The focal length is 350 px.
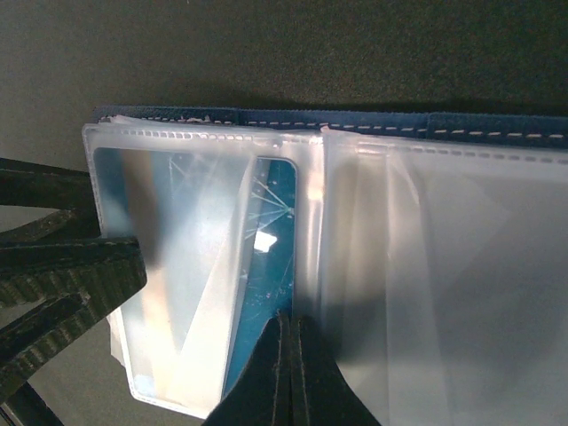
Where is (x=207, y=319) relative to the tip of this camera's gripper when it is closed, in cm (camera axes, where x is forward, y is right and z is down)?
(0.4, -2.4, -0.3)

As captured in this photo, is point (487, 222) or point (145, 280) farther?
point (145, 280)

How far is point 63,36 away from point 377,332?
13.1 centimetres

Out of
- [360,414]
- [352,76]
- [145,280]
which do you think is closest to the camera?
[360,414]

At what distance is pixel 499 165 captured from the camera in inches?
2.40

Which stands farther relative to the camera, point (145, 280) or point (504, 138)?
point (145, 280)

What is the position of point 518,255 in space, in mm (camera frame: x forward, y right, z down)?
(64, 45, 8)

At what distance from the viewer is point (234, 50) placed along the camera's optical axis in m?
0.085

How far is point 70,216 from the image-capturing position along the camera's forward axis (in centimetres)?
10.2

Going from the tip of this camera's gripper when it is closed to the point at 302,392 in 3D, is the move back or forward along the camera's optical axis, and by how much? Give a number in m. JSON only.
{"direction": "back", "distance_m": 0.039}

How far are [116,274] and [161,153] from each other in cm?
3.2

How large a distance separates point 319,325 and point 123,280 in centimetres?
5.1

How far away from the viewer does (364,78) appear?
0.073 meters

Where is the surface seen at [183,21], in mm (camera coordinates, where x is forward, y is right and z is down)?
(90, -25, -50)

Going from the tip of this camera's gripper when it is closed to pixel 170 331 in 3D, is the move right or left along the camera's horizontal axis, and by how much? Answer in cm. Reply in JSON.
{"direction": "left", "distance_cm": 3.7}

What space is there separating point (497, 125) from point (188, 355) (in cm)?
10.2

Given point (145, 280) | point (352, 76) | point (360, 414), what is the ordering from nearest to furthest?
point (360, 414), point (352, 76), point (145, 280)

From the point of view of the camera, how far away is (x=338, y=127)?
0.250 ft

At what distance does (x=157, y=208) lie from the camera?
0.091m

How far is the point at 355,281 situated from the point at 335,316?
1.1 cm

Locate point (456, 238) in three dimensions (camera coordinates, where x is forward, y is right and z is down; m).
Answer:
(0.067, 0.034, 0.005)

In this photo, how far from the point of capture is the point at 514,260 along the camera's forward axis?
2.55 inches

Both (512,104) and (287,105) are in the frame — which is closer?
(512,104)

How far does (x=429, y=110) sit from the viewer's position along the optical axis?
0.226 ft

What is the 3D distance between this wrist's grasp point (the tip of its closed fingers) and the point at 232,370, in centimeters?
2.4

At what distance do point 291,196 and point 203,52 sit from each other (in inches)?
1.79

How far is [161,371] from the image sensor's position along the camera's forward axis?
11.6 centimetres
